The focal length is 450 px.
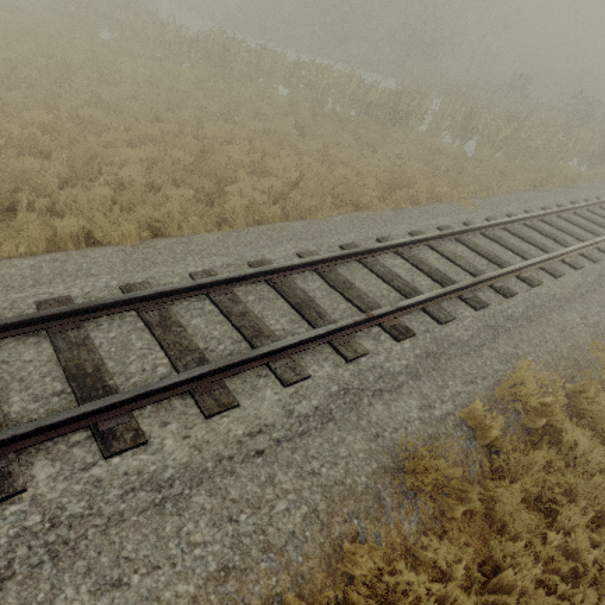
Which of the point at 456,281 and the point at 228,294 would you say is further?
the point at 456,281

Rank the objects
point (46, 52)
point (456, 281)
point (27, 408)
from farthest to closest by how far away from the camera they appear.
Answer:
point (46, 52) → point (456, 281) → point (27, 408)

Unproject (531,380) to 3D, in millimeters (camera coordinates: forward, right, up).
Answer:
(5973, 3013, -1035)

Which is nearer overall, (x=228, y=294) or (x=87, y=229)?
(x=228, y=294)

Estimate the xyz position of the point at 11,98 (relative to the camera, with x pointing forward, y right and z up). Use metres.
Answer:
(11.69, -7.69, 5.39)

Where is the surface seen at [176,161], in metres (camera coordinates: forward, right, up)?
(10.77, -3.05, 3.40)

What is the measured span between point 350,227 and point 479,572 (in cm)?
682

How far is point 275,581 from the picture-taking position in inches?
149

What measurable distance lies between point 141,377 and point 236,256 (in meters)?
3.14

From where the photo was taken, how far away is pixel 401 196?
39.2 ft

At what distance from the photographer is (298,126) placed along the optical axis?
53.5 feet

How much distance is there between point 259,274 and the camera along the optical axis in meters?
6.88

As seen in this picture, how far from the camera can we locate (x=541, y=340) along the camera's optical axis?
7.79 metres

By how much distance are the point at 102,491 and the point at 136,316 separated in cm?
241

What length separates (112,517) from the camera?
3.74 m

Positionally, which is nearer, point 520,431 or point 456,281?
point 520,431

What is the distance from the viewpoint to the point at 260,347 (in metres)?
5.66

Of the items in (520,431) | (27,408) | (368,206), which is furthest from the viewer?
(368,206)

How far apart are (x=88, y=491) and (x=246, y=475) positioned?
1436mm

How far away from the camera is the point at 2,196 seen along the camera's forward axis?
781 cm

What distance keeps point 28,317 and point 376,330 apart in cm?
452

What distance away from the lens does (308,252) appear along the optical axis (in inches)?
315
